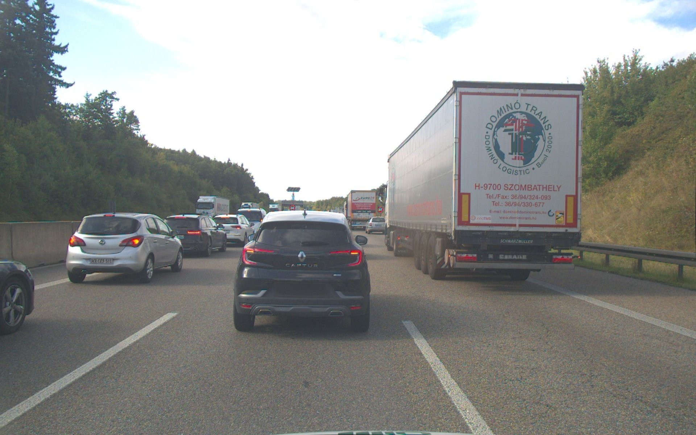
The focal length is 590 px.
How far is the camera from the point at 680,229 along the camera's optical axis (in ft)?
69.2

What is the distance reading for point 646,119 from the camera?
40.3 m

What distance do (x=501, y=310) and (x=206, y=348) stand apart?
508cm

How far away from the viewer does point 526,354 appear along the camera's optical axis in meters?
6.63

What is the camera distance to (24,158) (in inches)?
2437

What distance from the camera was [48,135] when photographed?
73.6 meters

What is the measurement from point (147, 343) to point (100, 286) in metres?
5.86

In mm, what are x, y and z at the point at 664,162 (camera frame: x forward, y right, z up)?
(31864, 16927, 2680)

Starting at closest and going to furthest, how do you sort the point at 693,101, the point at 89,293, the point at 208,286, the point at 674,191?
the point at 89,293 < the point at 208,286 < the point at 674,191 < the point at 693,101

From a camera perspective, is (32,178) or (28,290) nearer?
(28,290)

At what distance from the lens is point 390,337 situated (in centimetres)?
744

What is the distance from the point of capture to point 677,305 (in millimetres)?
10388

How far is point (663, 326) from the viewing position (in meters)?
8.42

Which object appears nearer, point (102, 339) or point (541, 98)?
point (102, 339)

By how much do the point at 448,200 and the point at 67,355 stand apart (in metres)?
7.43

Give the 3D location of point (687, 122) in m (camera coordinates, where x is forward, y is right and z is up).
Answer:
(33.47, 19.09, 5.00)

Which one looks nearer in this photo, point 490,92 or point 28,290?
point 28,290

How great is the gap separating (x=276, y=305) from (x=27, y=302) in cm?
328

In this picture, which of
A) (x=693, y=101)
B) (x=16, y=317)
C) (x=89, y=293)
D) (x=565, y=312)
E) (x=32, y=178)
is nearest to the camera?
(x=16, y=317)

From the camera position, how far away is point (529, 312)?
990 centimetres

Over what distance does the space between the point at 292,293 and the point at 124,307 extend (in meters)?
3.85

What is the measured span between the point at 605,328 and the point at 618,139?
37208 millimetres

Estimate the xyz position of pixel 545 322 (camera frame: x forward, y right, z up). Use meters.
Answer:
(8.68, 2.85, -1.52)
